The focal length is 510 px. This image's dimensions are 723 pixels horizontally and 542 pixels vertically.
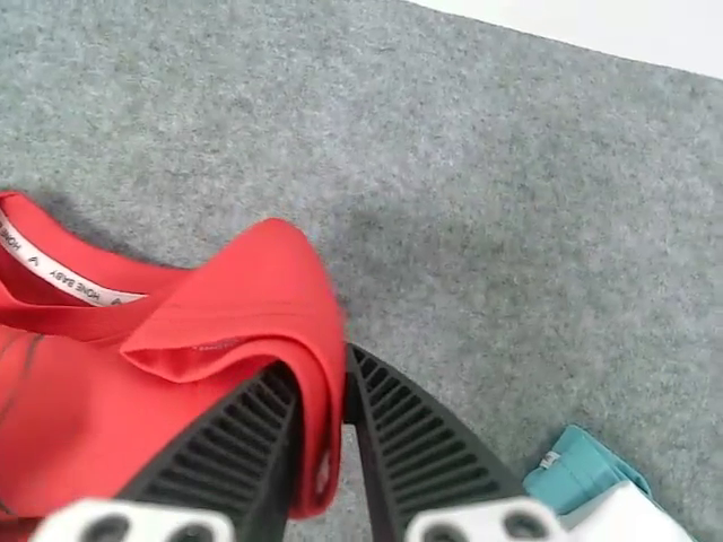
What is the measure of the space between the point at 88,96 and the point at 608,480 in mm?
329

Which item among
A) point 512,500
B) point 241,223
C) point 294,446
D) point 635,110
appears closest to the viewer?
point 512,500

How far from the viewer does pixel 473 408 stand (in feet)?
0.898

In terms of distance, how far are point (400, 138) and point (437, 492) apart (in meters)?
0.238

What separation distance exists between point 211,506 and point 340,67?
268 millimetres

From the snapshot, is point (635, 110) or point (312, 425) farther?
point (635, 110)

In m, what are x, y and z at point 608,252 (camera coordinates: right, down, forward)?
(0.139, -0.011, 0.300)

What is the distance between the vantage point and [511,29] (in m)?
0.320

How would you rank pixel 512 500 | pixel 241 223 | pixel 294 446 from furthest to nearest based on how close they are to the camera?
pixel 241 223 → pixel 294 446 → pixel 512 500

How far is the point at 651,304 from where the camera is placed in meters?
0.299

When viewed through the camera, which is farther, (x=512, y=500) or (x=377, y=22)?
(x=377, y=22)

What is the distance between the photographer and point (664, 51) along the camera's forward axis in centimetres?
32.1

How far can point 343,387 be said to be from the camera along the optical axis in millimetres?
125

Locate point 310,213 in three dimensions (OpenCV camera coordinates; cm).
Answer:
(-3.4, -3.2, 27.9)

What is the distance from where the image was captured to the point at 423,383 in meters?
0.272

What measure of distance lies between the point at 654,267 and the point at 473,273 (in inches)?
4.40

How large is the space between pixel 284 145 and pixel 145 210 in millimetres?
82

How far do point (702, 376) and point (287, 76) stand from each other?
11.65 inches

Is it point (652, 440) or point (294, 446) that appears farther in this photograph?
point (652, 440)

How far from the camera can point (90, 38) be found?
28.3 centimetres

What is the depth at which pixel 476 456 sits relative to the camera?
91 millimetres

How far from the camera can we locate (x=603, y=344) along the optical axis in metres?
0.291

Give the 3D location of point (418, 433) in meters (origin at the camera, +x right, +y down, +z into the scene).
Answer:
(0.009, 0.031, 0.099)
